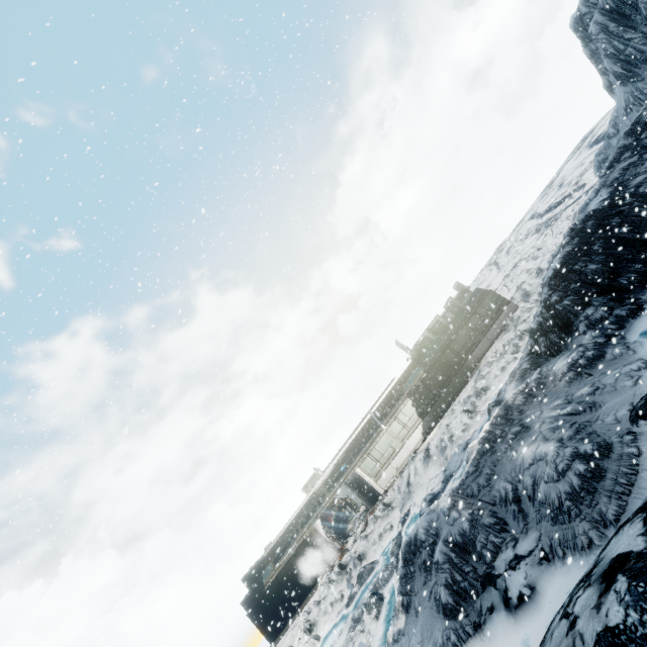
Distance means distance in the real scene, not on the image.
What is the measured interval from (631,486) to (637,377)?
138 inches

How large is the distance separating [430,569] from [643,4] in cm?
3334

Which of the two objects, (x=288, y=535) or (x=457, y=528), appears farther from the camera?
(x=288, y=535)

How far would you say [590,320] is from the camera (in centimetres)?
1230

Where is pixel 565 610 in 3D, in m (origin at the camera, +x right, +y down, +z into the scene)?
(3.64, 4.31, 4.86)

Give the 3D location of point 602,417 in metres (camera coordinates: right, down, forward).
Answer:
(7.26, 2.44, 8.43)

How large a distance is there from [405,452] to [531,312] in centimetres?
1379

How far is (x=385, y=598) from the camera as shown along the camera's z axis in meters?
14.0

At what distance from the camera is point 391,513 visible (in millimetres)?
21484

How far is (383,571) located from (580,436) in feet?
40.0

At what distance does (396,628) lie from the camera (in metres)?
10.7

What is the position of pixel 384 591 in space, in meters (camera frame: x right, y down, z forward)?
(2.77, 12.17, 14.67)

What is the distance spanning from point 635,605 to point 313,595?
26.2m

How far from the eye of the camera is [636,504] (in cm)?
618

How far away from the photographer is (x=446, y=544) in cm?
962

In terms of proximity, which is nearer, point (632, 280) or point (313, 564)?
point (632, 280)

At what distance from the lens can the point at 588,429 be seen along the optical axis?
834cm

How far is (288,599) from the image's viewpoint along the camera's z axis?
24.9 m

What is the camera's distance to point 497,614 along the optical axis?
7.40 metres

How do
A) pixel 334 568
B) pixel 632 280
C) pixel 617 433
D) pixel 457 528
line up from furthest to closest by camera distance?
pixel 334 568 > pixel 632 280 > pixel 457 528 > pixel 617 433

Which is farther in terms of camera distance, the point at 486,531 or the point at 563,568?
the point at 486,531

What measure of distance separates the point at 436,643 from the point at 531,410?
7289mm

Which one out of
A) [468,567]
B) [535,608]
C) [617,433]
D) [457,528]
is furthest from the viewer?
[457,528]
